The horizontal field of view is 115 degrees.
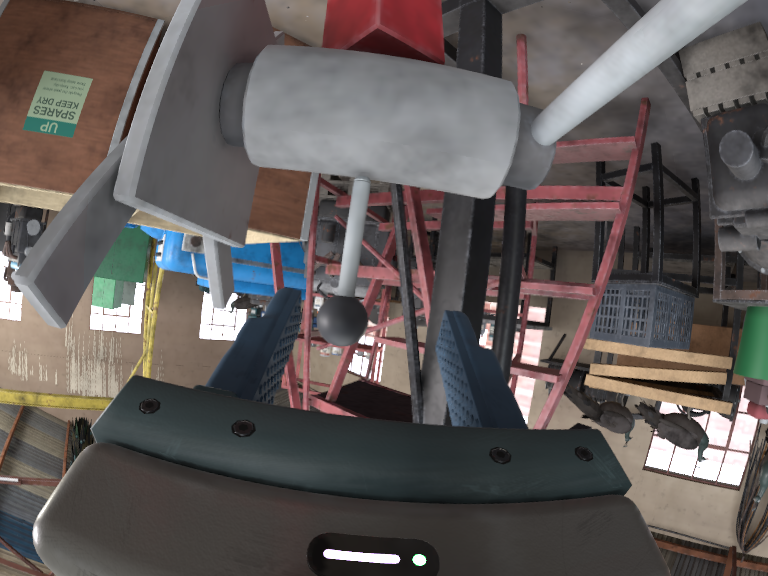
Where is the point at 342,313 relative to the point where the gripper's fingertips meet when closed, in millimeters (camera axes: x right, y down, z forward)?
(-16, 0, 38)

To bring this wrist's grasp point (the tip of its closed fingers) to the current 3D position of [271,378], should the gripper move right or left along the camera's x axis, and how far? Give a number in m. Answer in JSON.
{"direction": "left", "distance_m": 0.029}

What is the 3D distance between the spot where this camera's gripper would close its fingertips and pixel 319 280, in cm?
262.7

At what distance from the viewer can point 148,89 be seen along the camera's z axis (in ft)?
0.414

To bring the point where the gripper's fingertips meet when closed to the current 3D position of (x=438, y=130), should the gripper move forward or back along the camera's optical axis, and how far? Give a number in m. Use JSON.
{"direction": "forward", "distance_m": 0.023}

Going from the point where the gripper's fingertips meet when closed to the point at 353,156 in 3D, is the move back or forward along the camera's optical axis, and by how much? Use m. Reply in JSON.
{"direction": "forward", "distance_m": 0.036}

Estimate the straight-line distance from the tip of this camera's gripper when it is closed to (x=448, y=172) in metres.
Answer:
0.097

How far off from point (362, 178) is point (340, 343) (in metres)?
0.094

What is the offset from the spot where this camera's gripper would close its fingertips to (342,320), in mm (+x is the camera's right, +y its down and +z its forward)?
(-16, 3, 38)

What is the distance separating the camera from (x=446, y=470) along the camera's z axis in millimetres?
64

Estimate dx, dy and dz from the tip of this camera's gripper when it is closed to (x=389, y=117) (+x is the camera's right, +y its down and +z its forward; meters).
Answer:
(0.009, -0.102, 0.020)

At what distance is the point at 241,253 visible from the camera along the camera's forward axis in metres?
2.649

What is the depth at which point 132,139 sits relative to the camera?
125 millimetres

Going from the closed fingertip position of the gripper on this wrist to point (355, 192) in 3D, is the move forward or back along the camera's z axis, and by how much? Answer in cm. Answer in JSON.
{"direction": "forward", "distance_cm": 5.0}

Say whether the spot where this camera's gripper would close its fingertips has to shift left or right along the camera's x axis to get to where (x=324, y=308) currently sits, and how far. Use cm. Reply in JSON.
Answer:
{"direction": "left", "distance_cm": 2.7}

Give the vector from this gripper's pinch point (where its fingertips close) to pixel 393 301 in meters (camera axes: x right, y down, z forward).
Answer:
(0.162, 0.208, 6.121)

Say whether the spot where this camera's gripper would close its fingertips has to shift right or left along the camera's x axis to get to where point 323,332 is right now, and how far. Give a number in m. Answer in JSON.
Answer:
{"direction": "left", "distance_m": 0.027}

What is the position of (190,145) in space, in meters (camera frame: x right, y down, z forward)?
(-0.098, -0.072, 0.167)
